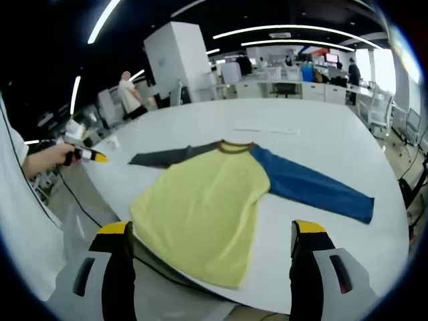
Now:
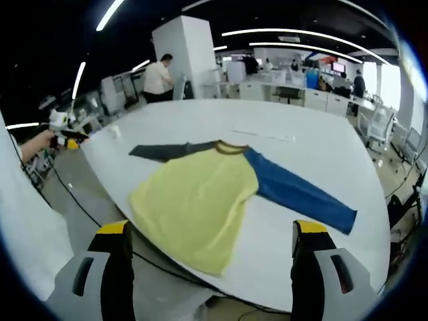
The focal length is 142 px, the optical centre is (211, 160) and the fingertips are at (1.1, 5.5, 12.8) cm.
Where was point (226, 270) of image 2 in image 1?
[243, 282]
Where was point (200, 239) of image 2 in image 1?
[211, 248]
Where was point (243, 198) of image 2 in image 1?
[255, 198]
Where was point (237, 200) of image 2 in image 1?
[248, 202]
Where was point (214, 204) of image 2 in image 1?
[222, 208]
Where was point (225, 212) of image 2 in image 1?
[236, 217]
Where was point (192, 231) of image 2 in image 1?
[200, 241]
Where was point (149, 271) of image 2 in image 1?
[160, 284]
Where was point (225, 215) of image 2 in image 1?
[236, 220]
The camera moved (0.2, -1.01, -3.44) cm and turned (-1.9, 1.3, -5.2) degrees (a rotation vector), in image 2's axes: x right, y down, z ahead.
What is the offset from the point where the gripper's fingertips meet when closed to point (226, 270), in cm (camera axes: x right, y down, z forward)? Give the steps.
Same point in image 1: (243, 282)
Lens distortion: too large to triangulate
Estimated depth ≈ 21.4 cm
Right of the camera ≈ 2.9 cm
Down from the camera ≈ 21.4 cm
Offset = (right, down, depth) − fingertips = (2.9, 21.4, 21.4) − (1.1, 5.5, 12.8) = (1.8, 15.9, 8.6) cm
Between the fingers? no
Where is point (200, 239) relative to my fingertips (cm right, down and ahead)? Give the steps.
Same point in image 1: (211, 248)
Lens distortion: too large to triangulate
Estimated depth ≈ 27.9 cm
Right of the camera ≈ -2.3 cm
Down from the camera ≈ 17.3 cm
Offset = (right, down, depth) − fingertips = (-2.3, 17.3, 27.9) − (1.1, 5.5, 12.8) = (-3.4, 11.8, 15.1) cm
Between the fingers? no
